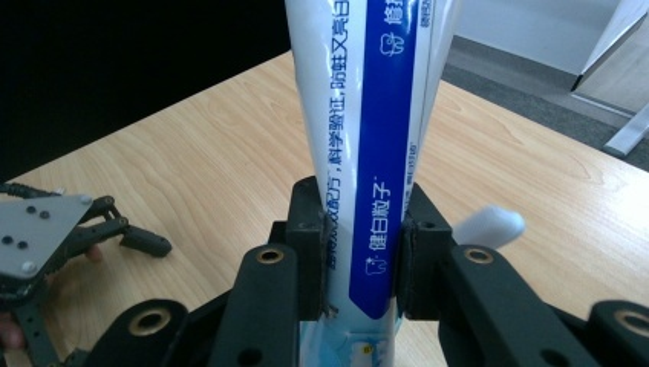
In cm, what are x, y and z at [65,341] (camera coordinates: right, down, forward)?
(-20.9, 12.9, 26.7)

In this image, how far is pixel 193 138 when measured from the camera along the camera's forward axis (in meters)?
0.425

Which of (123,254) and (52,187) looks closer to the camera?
(123,254)

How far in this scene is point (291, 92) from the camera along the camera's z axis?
0.473 meters

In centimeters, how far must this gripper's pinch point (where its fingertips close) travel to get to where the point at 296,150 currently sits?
28.8

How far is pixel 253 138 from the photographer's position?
41.5 cm

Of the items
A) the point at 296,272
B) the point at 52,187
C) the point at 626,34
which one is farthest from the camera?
the point at 626,34

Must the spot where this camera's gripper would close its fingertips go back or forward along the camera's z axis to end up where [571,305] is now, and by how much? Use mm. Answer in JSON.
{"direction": "forward", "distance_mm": 144}

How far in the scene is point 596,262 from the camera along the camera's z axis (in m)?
0.277

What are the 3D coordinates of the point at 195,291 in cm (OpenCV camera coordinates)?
(-11.2, 9.4, 28.7)

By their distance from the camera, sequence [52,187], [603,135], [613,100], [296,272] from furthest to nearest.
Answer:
[613,100] → [603,135] → [52,187] → [296,272]

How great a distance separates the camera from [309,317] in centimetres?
7.9

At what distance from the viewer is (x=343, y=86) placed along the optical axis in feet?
0.232

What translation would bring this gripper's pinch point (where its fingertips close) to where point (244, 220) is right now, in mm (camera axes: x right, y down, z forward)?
(-88, 31, 220)

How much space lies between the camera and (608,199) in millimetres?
316

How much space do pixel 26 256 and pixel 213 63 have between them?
0.607 meters

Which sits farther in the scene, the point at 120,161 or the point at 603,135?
the point at 603,135

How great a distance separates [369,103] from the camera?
7.1 cm

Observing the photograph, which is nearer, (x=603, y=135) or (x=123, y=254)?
(x=123, y=254)

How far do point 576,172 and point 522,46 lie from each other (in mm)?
1325

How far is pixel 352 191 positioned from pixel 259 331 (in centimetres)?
3.8

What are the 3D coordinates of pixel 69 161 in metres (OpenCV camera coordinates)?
(-0.320, -0.027, 0.415)

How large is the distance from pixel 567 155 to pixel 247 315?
41.3 centimetres

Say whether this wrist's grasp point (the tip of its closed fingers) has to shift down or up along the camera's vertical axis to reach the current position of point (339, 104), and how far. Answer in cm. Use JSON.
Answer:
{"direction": "up", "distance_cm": 2.4}

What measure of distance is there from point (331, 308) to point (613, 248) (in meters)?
0.317

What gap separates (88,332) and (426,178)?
1.109 ft

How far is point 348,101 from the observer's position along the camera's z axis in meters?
0.072
